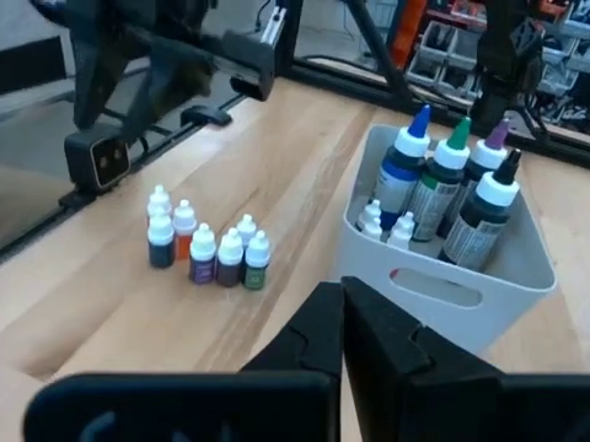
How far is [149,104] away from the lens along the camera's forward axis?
26.7 cm

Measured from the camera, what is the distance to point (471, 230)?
30.7cm

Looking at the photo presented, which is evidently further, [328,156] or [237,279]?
[328,156]

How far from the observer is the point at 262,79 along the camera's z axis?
26.9 cm

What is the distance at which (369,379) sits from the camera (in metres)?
0.076

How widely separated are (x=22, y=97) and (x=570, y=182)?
2442 millimetres

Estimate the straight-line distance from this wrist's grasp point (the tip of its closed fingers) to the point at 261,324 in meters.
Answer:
0.179

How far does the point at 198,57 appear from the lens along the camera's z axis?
0.267 m

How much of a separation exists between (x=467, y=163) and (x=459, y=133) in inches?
1.56

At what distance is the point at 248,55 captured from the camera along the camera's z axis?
0.847 ft

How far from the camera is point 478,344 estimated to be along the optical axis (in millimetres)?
270

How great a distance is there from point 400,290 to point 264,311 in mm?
96

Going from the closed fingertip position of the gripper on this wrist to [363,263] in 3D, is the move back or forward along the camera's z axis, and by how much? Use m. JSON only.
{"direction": "forward", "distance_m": 0.146}

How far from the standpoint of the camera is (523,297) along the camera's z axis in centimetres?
23.3

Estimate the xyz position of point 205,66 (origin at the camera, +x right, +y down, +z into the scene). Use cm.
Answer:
(-6.1, -10.6, 27.5)

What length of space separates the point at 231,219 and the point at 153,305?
0.371ft

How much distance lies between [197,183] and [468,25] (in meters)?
2.057

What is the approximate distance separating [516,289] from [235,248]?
0.179 m

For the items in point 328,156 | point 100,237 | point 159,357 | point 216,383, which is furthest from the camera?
point 328,156

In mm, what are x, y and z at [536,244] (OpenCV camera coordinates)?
(169, 17, 273)

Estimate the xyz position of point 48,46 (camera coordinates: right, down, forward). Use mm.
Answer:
(-1314, -934, 2137)

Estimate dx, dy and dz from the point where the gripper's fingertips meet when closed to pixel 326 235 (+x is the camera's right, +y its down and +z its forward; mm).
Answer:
(16, -6, 258)

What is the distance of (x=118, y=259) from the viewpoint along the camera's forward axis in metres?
0.301

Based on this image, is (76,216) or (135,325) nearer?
(135,325)

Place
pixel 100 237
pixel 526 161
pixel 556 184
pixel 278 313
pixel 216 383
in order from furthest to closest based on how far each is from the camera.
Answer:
pixel 526 161
pixel 556 184
pixel 100 237
pixel 278 313
pixel 216 383

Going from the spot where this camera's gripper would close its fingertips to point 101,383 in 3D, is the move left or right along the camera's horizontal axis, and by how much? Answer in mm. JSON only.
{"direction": "left", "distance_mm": 30}

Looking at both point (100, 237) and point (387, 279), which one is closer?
point (387, 279)
